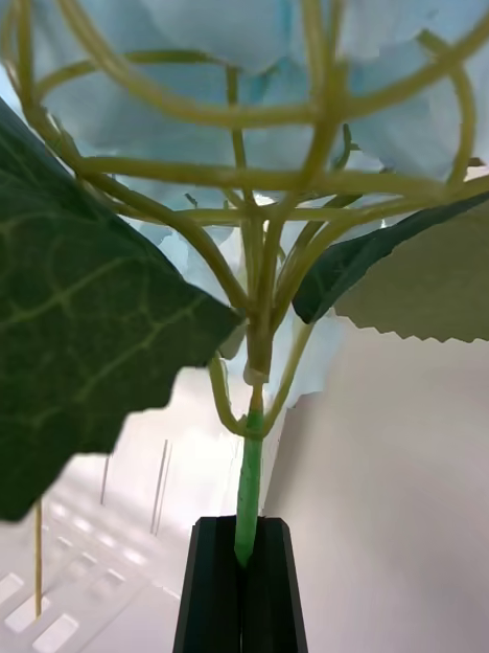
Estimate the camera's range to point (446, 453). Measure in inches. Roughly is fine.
8 in
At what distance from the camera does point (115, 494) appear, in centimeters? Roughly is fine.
30 cm
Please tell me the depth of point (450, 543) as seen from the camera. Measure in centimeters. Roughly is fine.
21 cm
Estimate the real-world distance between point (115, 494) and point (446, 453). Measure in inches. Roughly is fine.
9 in
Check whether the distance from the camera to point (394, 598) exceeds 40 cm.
no
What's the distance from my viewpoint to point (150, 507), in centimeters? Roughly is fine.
29 cm
